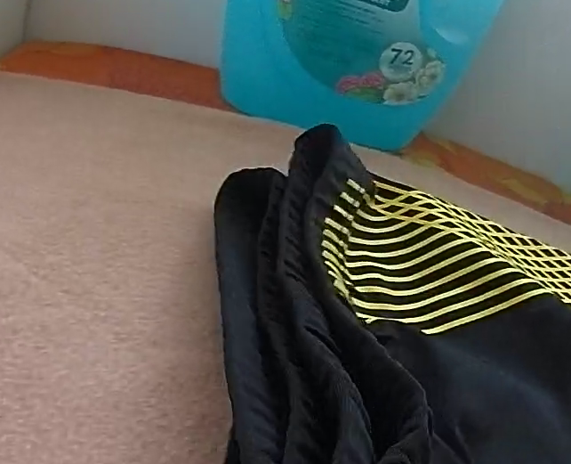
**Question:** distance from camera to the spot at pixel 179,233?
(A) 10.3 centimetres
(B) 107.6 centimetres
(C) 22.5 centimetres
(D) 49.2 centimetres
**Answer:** C

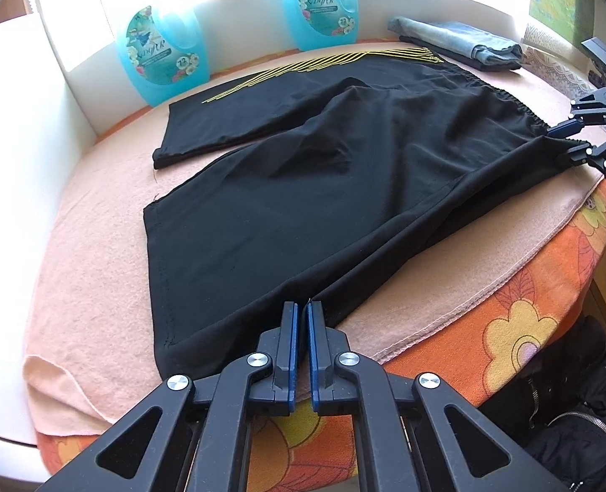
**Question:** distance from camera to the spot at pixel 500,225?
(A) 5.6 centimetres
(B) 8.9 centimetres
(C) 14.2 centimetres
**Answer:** C

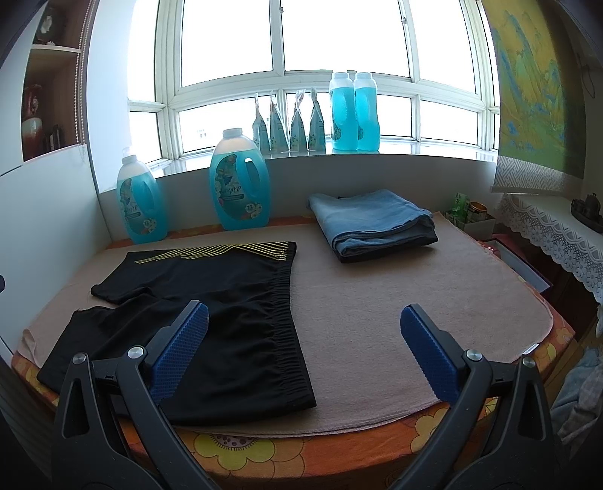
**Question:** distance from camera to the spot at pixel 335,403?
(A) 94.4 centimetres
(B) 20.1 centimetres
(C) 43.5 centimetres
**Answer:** B

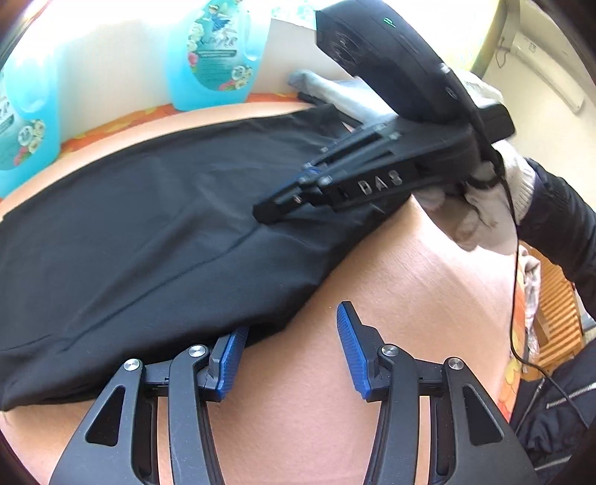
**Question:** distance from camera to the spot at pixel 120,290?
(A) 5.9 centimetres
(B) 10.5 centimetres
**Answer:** B

